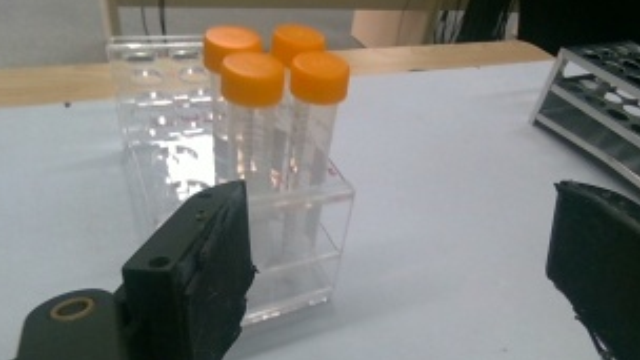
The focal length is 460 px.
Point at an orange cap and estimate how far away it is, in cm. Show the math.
Location: (321, 70)
Endpoints: (291, 77), (348, 77)
Apparent size = 348 − 291 = 57 px
Real size ≈ 2.0 cm
Distance from the camera = focal length × real size / apparent size = 460 × 2.0 / 57 = 16.1 cm
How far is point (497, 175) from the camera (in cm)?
34.8
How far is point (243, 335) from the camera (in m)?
0.209
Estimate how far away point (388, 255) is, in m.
0.265
